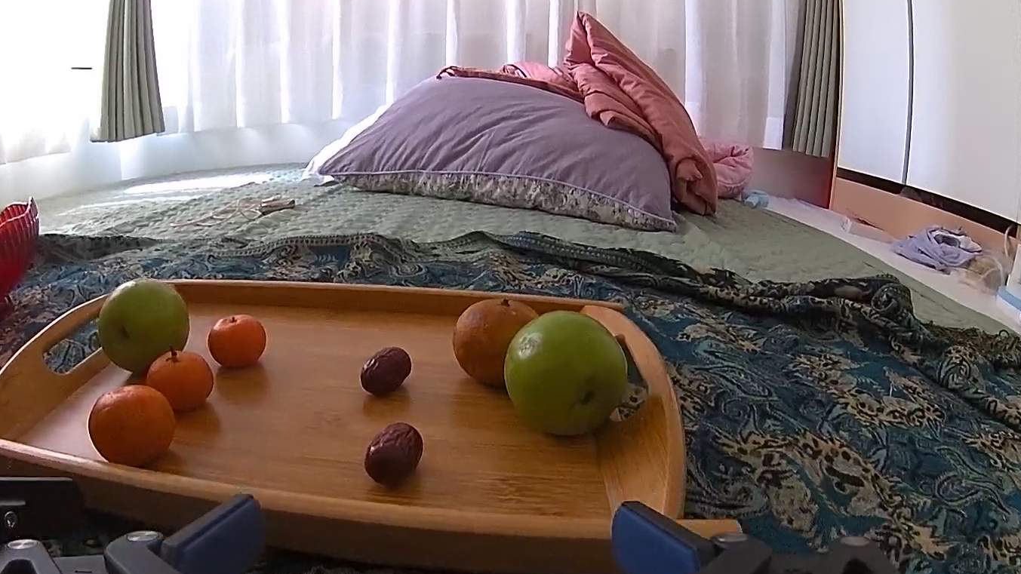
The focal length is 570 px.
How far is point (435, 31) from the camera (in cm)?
146.2
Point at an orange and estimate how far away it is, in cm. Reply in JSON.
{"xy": [130, 424], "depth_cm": 21.3}
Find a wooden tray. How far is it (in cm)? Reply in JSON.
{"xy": [499, 495], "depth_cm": 22.5}
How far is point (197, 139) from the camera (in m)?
1.657
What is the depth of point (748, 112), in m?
1.433
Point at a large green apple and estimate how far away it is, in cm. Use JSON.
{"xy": [566, 366], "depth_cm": 24.5}
